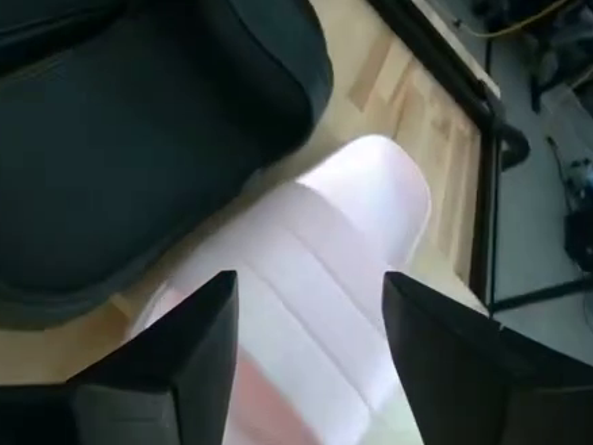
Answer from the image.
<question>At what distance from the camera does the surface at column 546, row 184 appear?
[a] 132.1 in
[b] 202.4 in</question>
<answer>a</answer>
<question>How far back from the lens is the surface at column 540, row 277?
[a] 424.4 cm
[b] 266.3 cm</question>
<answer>b</answer>
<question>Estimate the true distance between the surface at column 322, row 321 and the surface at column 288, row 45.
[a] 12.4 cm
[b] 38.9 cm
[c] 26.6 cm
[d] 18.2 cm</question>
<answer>a</answer>
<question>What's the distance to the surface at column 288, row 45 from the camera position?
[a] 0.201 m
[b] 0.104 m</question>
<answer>a</answer>
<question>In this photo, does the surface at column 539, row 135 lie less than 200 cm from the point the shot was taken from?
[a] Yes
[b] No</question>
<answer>b</answer>
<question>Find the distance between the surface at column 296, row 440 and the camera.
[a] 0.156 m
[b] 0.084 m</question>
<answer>a</answer>
